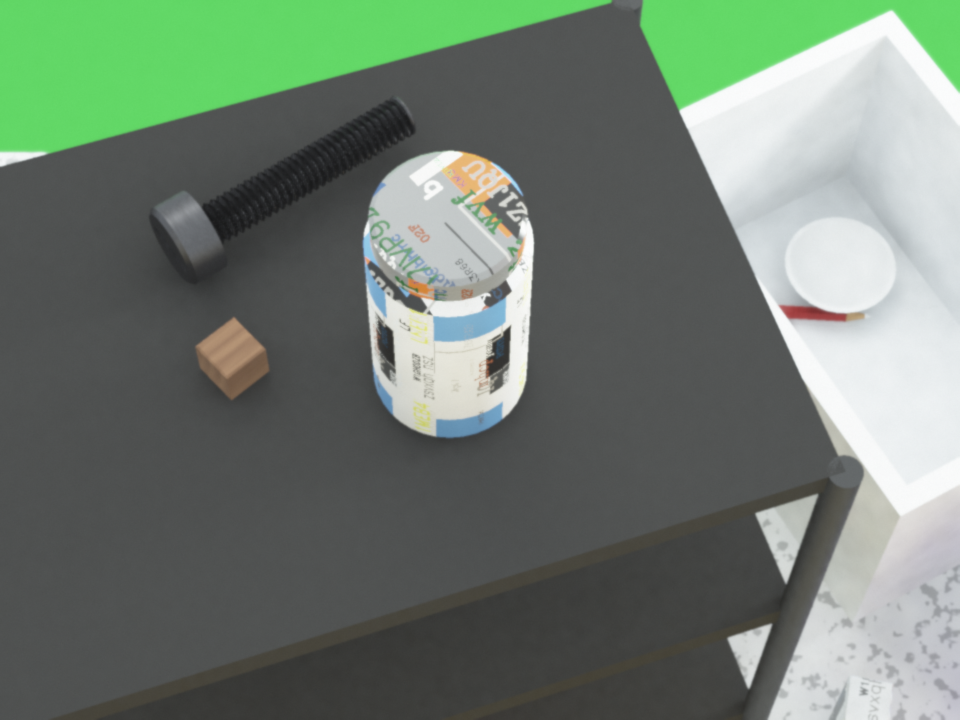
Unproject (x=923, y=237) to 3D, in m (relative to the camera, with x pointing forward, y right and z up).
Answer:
(1.449, 0.304, 0.084)

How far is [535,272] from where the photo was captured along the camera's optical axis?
0.931 meters

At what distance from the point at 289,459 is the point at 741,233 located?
67.4 cm

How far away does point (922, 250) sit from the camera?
1459 millimetres

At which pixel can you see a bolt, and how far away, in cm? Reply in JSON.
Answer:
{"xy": [271, 190], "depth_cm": 92.1}

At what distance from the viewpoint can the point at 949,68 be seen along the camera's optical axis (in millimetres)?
2572

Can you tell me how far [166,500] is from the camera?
87.8cm

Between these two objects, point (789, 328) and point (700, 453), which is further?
point (789, 328)

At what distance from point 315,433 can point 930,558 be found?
1.857 feet

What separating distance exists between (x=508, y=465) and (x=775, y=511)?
54.4 cm

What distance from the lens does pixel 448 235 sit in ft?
2.586

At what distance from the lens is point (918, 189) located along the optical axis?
4.673ft

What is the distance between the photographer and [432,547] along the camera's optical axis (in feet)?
2.850

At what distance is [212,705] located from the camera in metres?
0.995

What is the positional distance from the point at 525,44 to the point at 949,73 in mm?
1684

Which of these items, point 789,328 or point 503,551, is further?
point 789,328

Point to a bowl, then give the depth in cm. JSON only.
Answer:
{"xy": [840, 265], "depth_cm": 147.1}

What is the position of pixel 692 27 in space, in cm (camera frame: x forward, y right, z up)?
(259.9, 26.2, 40.9)
